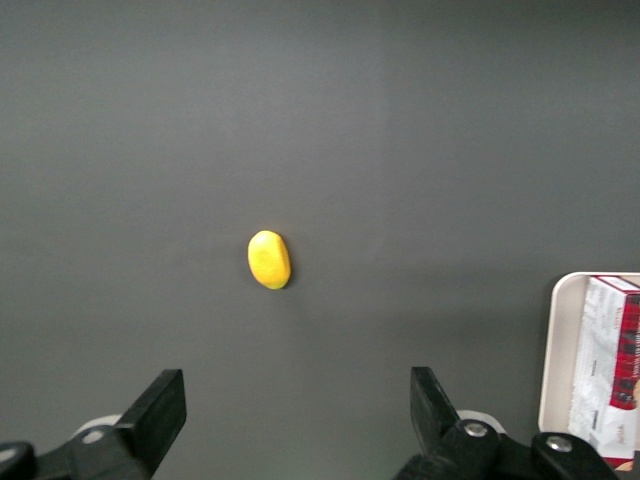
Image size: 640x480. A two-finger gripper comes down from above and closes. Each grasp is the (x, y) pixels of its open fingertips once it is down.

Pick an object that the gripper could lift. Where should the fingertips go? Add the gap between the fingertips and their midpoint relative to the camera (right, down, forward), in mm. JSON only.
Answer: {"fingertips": [[248, 266], [295, 252]], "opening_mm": 72, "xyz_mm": [-74, 21, 560]}

